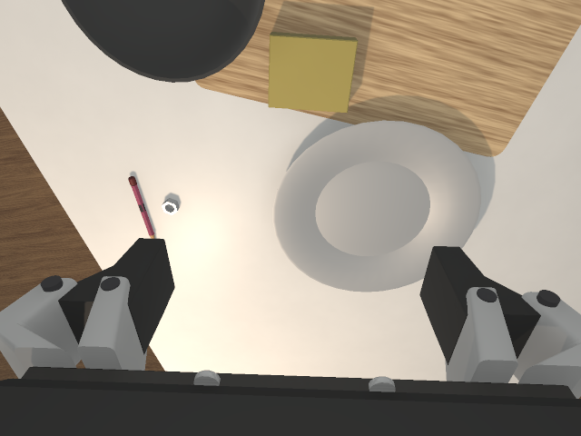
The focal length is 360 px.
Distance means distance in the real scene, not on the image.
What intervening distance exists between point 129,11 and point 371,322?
46.1cm

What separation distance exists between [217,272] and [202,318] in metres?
0.098

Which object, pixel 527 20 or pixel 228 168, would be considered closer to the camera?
pixel 527 20

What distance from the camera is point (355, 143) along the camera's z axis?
0.350 m

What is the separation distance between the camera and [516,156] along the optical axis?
364 mm

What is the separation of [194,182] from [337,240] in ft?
0.585

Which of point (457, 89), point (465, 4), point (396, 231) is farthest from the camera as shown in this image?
point (396, 231)

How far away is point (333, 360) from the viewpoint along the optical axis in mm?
569

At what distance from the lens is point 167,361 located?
59.0cm

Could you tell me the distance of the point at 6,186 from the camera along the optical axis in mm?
1268

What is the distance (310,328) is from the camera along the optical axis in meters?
0.528

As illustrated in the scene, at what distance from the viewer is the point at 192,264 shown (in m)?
0.467

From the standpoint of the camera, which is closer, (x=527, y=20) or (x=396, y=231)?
(x=527, y=20)

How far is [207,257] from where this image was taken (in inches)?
18.07

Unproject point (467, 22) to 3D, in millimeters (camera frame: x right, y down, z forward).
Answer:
(149, -164, 299)

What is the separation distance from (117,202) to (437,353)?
50.1 cm

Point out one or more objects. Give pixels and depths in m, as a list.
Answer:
- nut (168, 208): 0.415 m
- plate (375, 204): 0.398 m
- box (310, 71): 0.307 m
- pencil (141, 205): 0.410 m

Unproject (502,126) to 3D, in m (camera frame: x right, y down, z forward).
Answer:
(0.206, -0.089, 0.347)
